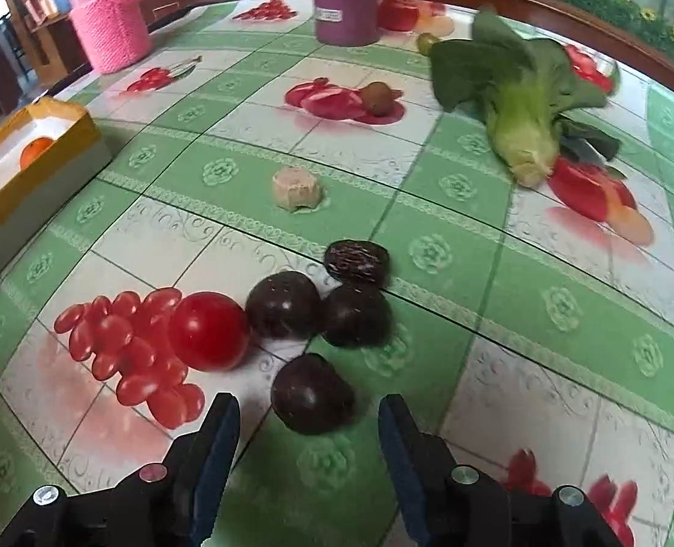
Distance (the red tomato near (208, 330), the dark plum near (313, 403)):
4 cm
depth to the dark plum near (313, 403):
11 cm
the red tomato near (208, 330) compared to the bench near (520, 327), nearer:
the red tomato
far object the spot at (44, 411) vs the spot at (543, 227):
the spot at (543, 227)
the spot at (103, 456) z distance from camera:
11 cm
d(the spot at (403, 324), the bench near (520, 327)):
5 cm
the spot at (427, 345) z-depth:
14 cm
